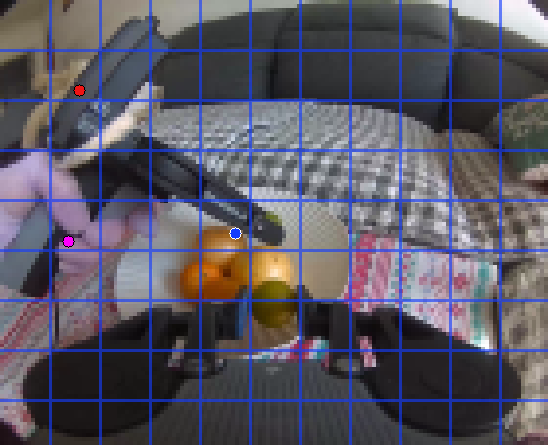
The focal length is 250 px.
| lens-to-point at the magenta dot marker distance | 4.6 inches |
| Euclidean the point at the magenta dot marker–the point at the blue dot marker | 5.7 inches |
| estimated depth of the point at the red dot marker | 3.2 inches |
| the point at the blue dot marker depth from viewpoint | 9.1 inches |
